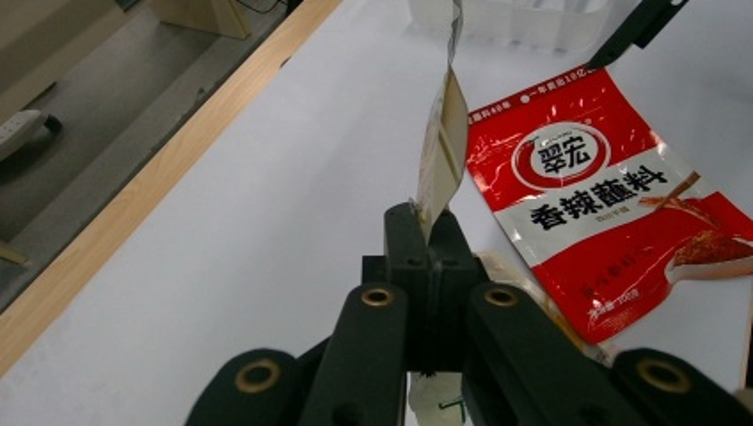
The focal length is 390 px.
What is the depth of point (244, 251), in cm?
35.6
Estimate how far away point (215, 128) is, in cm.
48.0
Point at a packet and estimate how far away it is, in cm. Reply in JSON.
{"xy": [620, 226], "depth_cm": 28.6}
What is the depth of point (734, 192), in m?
0.300
